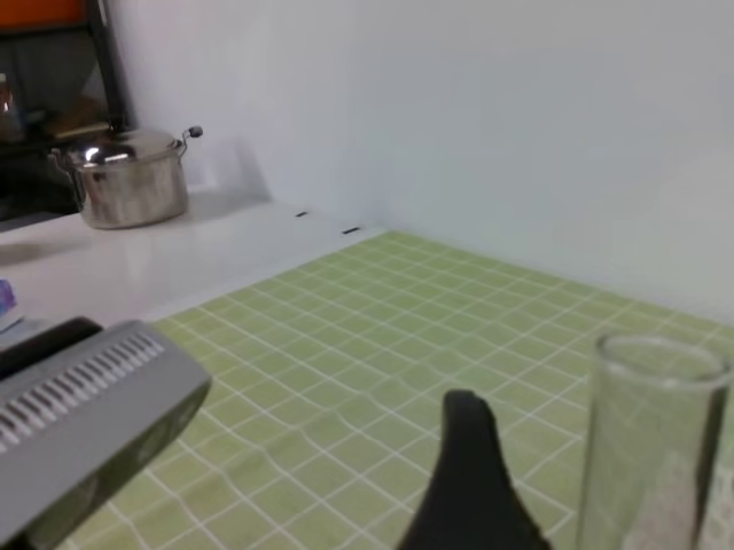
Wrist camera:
Is the gap between the camera and the point at 288,123 smaller than 0.79 m? No
Can you tell me whether the point at 140,270 or the point at 229,68 is closer to the camera? Answer in a sentence. For the point at 140,270 versus the point at 229,68, closer to the camera is the point at 140,270.
Who's farther from the camera here, the point at 184,480 or the point at 447,246? Answer in a sentence. Of the point at 184,480 and the point at 447,246, the one farther from the camera is the point at 447,246.
What depth would a depth sensor at the camera report for the point at 305,154? Answer in a sentence. The point at 305,154 appears at a camera distance of 1.237 m.
Checking: how far is the point at 229,68 from the point at 447,246? Answer in a sentence. Taking depth into account, the point at 229,68 and the point at 447,246 are 0.598 m apart.
Report the depth value at the point at 440,272. Answer in a sentence. Measured from the camera, the point at 440,272 is 0.936 m away.
Report the point-to-point distance between the point at 140,270 and the point at 184,480. Answer in a sentence. The segment joining the point at 140,270 and the point at 184,480 has a length of 0.542 m.
